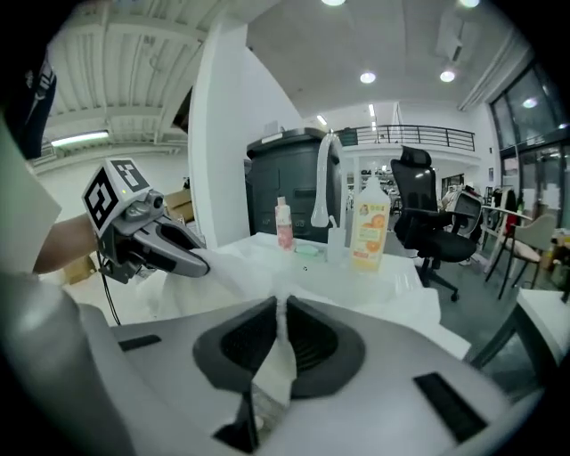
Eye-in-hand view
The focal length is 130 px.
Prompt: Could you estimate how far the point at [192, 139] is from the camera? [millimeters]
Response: Roughly 610 millimeters.

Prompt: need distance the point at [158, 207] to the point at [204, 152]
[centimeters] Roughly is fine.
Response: Roughly 58 centimeters.

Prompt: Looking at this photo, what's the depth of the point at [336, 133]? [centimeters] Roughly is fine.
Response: Roughly 456 centimeters.

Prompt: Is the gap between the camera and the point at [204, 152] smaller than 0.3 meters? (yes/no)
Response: No.

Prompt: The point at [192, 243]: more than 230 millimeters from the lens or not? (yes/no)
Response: No.

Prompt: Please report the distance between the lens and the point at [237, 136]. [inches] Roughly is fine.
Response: Roughly 26 inches.

